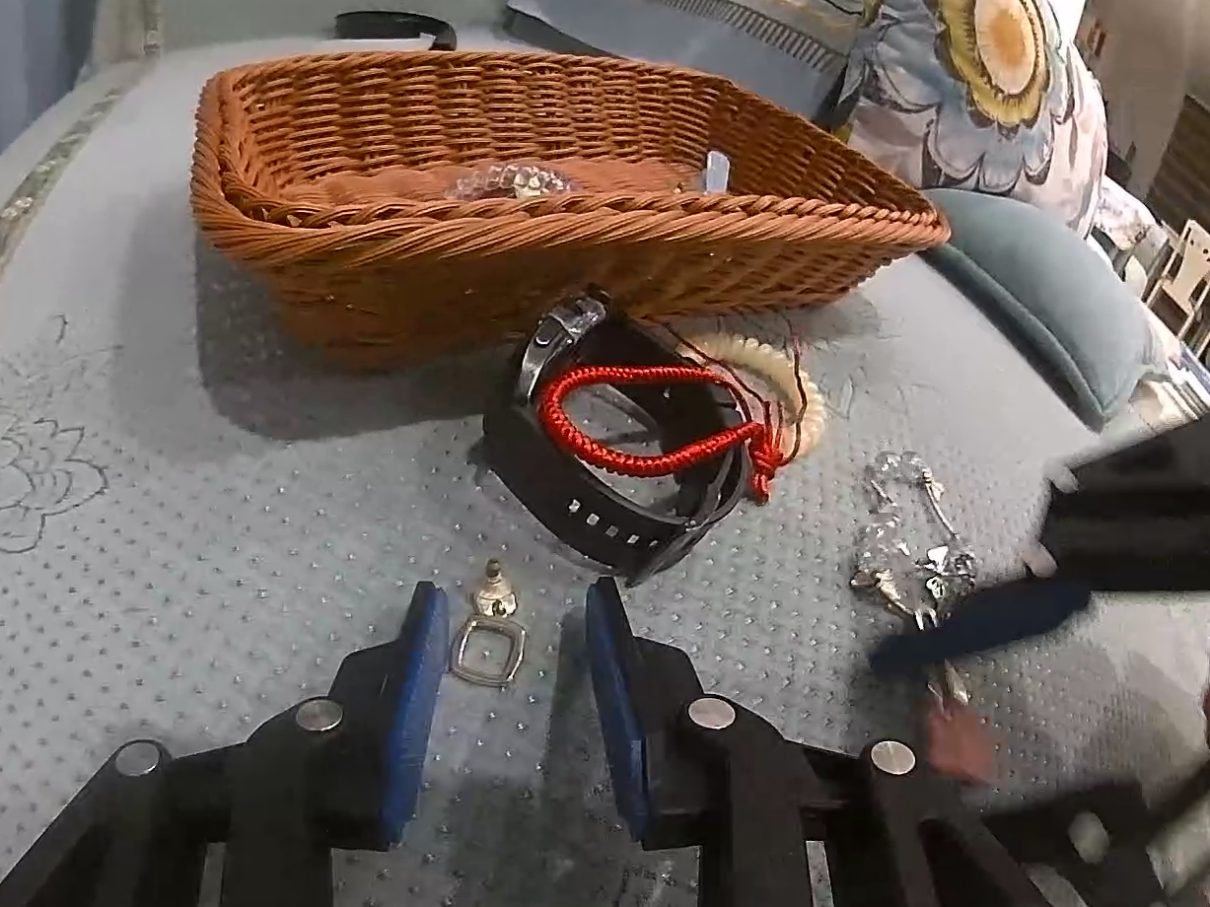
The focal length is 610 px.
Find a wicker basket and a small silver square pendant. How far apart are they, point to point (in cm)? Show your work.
Wicker basket: at (569, 263), depth ≈ 14.6 cm
Small silver square pendant: at (487, 653), depth ≈ 12.3 cm
Offset in the image plane ≈ 9.1 cm
Depth offset = 14.6 - 12.3 = 2.3 cm
Straight-line distance = sqrt(offset in the image plane^2 + depth offset^2) = sqrt(9.1^2 + 2.3^2) = 9.4 cm
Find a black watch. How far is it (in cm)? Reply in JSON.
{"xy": [618, 529], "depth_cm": 12.9}
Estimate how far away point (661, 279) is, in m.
0.182
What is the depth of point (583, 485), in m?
0.125
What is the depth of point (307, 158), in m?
0.244
